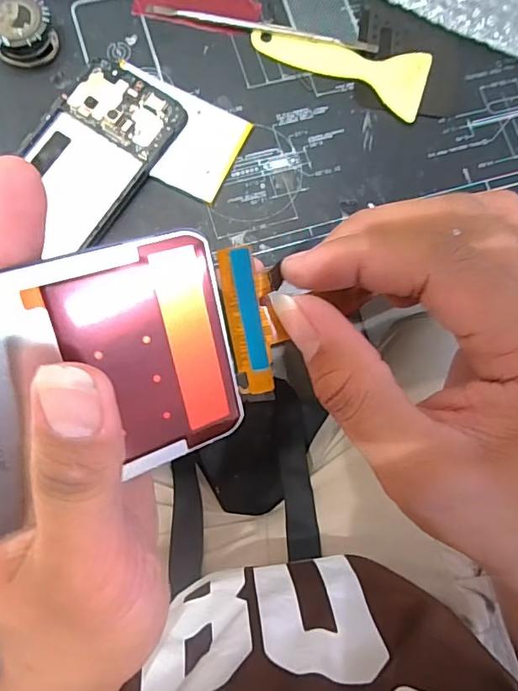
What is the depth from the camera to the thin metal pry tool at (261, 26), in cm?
33.8
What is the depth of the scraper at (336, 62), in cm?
33.7
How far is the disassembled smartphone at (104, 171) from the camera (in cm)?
30.3
